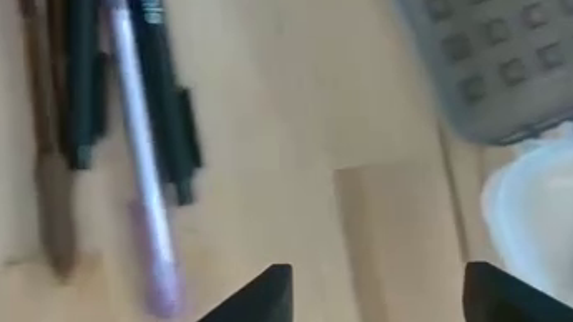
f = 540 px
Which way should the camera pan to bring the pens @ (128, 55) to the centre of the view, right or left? Left
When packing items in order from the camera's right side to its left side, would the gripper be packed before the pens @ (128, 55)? Yes
